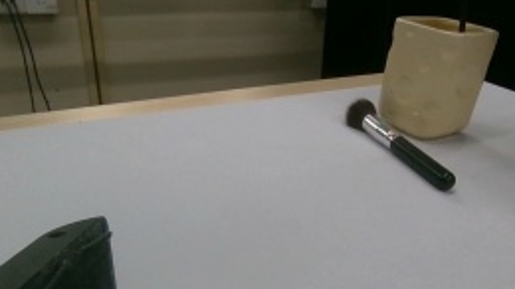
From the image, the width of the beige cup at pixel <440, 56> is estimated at 94 millimetres.
